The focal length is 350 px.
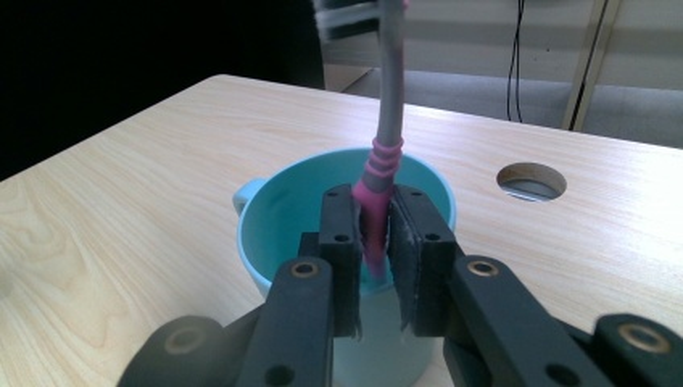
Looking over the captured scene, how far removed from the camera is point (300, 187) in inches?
7.07

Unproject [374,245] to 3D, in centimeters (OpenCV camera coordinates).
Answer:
(1.0, 1.5, 10.3)

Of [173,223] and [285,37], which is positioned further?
[285,37]

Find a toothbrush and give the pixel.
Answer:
(385, 121)

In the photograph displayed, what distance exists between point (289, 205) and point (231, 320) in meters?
0.102

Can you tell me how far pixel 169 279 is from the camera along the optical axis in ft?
0.870

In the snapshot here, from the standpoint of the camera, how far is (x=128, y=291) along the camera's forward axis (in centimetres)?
26.2

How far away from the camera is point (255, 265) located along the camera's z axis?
13.7 cm

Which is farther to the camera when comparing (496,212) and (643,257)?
(496,212)

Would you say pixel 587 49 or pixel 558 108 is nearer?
pixel 587 49

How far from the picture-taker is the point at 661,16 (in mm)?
986

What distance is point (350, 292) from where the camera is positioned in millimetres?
79

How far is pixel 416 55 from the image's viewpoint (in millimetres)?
1438

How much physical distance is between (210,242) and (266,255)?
14.9 cm

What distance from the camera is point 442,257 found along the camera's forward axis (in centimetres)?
7.5

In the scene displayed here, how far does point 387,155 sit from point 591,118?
63.58 inches

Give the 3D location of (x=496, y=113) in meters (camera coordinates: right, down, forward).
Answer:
(0.696, -0.357, 1.546)

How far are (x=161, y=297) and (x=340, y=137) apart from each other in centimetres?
22.9

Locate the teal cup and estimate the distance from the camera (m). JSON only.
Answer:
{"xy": [282, 234], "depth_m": 0.176}
